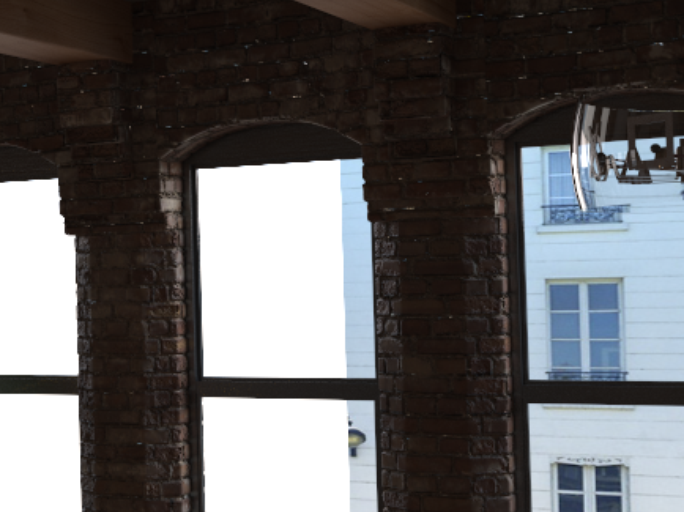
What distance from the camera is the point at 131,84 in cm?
602

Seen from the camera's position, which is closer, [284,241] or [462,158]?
[462,158]

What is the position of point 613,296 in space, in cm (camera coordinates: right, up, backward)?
(104, -16, -544)

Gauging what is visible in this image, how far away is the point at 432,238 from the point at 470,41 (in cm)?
78

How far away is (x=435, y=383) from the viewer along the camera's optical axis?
18.1 ft

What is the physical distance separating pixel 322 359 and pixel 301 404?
0.21 metres

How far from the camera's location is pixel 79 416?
626 centimetres

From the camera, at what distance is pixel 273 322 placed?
601 cm

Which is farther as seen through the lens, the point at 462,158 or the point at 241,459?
the point at 241,459

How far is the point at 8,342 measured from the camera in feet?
21.5

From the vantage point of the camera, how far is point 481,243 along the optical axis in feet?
18.0

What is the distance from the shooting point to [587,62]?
5.24 meters

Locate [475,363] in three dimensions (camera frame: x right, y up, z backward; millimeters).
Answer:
(514, -416, -5476)

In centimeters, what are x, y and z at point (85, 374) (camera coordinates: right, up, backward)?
(-115, -53, -621)

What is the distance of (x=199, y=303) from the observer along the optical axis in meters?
6.15

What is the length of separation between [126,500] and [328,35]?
220 cm

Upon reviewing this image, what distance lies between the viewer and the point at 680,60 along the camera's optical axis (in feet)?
16.8

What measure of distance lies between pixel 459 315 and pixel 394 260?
1.14ft

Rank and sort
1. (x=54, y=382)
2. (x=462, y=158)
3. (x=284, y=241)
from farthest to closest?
1. (x=54, y=382)
2. (x=284, y=241)
3. (x=462, y=158)

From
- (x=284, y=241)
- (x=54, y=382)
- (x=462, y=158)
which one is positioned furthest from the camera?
(x=54, y=382)

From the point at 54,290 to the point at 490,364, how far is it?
85.6 inches

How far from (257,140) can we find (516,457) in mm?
1717

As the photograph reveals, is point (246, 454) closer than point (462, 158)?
No
